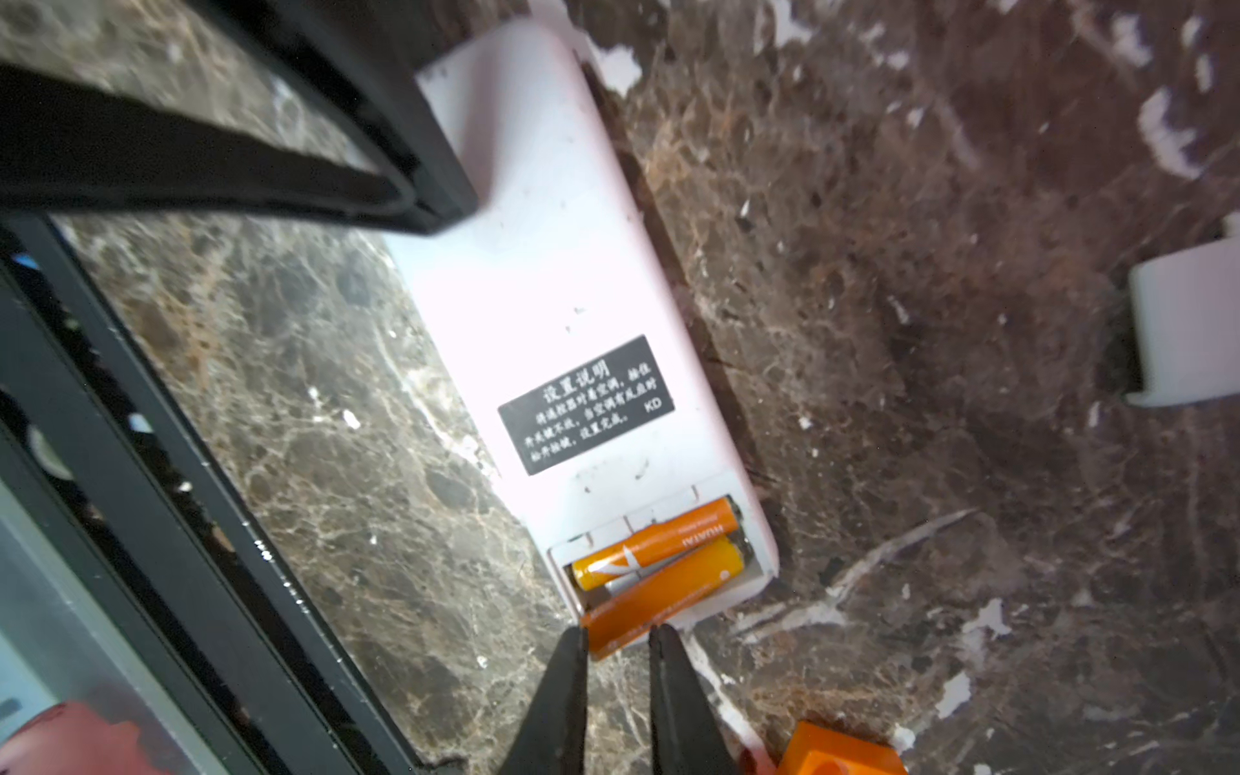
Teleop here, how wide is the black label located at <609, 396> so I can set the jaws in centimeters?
1.7 cm
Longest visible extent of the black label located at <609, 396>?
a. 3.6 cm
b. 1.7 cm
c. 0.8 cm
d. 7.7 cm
a.
